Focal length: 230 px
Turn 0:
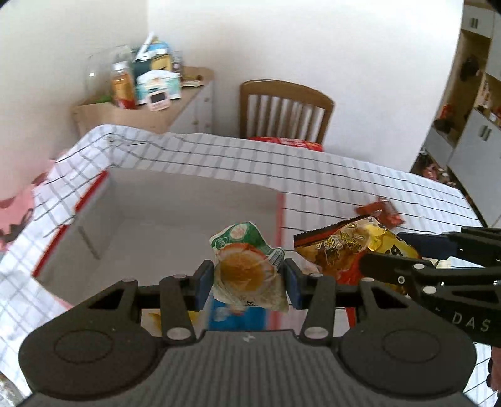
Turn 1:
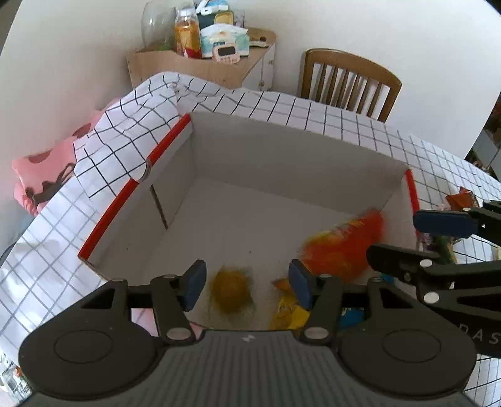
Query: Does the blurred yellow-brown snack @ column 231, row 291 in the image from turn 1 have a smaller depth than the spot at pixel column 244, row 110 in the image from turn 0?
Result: Yes.
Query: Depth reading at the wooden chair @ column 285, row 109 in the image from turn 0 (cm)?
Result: 109.1
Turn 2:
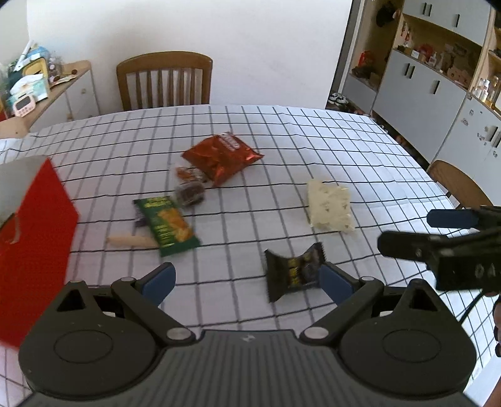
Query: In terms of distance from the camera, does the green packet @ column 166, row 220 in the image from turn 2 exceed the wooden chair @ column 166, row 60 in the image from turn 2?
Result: No.
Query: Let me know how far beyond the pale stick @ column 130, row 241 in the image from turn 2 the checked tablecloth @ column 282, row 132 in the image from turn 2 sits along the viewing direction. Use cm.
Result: 20.6
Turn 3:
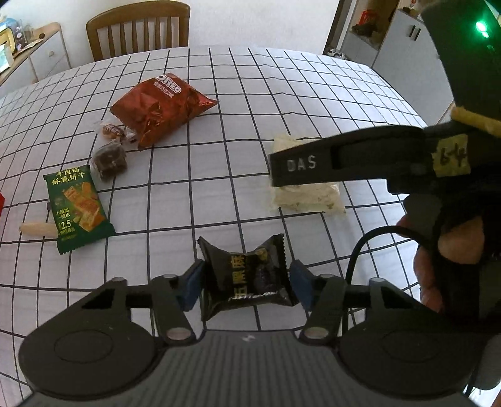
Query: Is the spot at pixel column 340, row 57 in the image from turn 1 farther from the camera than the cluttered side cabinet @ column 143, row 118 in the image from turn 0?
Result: Yes.
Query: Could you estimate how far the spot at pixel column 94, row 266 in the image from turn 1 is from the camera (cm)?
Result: 15.5
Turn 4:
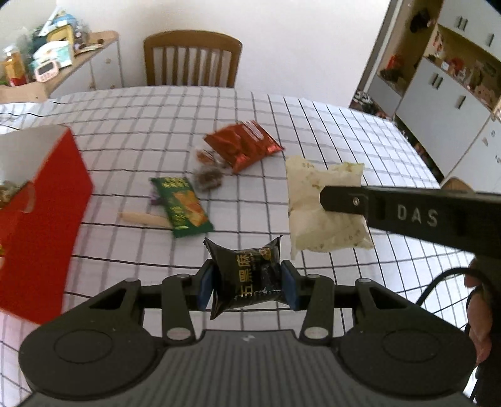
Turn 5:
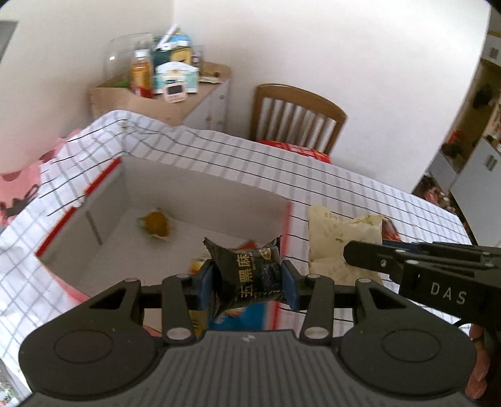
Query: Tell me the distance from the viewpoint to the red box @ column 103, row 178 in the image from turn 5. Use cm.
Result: 29.4
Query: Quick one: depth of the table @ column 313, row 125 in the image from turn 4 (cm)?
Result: 45.7
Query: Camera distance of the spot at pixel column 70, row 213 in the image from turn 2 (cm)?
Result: 24.5
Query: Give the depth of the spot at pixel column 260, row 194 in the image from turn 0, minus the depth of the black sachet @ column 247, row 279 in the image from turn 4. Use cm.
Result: 18.9
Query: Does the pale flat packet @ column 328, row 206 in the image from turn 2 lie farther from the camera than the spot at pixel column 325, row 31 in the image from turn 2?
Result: No.
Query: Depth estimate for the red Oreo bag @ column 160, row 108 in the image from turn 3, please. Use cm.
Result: 20.9
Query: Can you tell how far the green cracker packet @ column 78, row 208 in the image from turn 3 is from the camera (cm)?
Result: 16.1
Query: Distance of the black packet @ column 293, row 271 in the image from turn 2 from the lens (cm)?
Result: 22.6
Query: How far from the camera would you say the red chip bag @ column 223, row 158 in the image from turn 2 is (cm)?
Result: 32.3
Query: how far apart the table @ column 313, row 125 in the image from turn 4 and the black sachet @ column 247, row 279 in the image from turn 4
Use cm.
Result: 41.5
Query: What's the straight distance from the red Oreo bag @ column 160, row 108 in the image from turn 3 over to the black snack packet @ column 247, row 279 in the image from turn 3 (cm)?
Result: 18.3
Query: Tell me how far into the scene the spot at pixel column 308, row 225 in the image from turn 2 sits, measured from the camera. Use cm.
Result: 30.6
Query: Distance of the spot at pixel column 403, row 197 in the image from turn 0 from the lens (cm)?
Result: 50.2
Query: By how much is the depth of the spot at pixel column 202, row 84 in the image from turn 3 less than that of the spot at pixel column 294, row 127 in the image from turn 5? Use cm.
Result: 84.9
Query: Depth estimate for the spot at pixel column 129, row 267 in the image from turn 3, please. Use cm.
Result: 16.2
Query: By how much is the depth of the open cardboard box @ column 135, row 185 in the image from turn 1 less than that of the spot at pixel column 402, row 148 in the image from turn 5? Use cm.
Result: 90.6
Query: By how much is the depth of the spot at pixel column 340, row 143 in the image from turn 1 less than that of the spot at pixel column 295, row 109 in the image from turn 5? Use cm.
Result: 84.6
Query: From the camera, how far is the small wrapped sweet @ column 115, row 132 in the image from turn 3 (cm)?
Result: 21.4
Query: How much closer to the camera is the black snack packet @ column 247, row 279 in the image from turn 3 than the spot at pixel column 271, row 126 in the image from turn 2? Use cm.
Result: 34.0
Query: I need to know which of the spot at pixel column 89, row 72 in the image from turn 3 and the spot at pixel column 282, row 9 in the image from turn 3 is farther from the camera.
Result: spot at pixel column 282, row 9 in the image from turn 3
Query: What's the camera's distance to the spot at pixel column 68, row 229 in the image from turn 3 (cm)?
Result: 14.7
